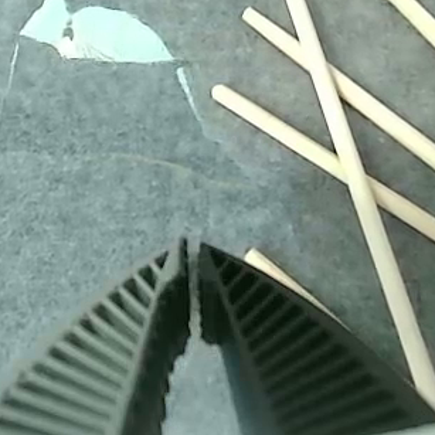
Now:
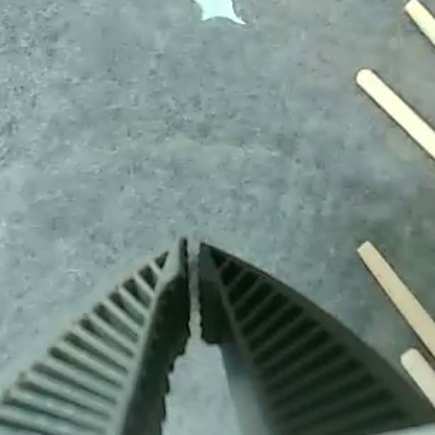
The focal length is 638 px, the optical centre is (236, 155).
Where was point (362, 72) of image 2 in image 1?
[215, 88]
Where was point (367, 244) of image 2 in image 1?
[253, 250]
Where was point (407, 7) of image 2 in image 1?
[244, 16]
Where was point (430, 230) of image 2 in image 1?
[310, 222]
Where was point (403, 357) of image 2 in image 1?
hidden
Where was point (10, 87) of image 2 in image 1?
out of view
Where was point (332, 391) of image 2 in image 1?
on the gripper
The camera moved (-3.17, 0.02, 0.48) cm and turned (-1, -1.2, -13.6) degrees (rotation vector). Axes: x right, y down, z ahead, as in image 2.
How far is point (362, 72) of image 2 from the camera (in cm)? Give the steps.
In image 1: (215, 88)
Lens distortion: small
With the camera's turn undone = (215, 88) rotated by (1, 1.2, 13.6) degrees = (246, 75)
Parallax in x = 246 - 362 = -116 px
Pixels from centre = 246 - 236 = 10 px
Depth = (focal length * move right - pixels from centre * move ahead) / parallax = (638 * (-3.17) - 10 * 0.48) / (-116) = (-2022.46 - 4.8) / (-116) = -2027.26 / (-116) = 17.5 cm
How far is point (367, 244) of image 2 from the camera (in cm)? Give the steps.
In image 1: (253, 250)
Lens distortion: small
With the camera's turn undone = (253, 250) rotated by (1, 1.2, 13.6) degrees = (245, 242)
Parallax in x = 245 - 367 = -122 px
Pixels from centre = 245 - 236 = 9 px
Depth = (focal length * move right - pixels from centre * move ahead) / parallax = (638 * (-3.17) - 9 * 0.48) / (-122) = (-2022.46 - 4.32) / (-122) = -2026.78 / (-122) = 16.6 cm
